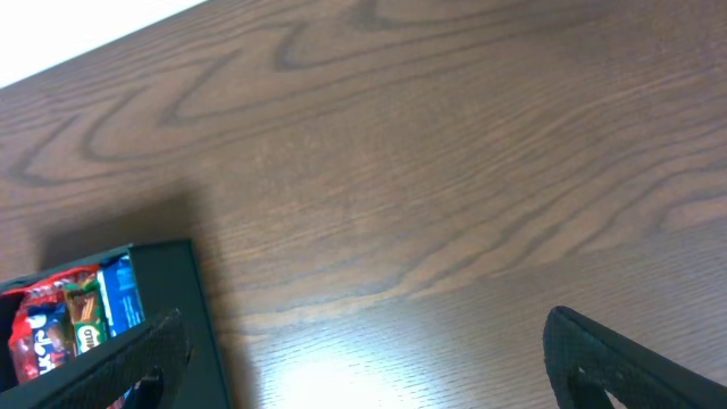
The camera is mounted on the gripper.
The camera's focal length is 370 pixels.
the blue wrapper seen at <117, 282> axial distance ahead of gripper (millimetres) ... 182
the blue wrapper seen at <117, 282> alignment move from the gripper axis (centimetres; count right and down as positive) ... -21, 12
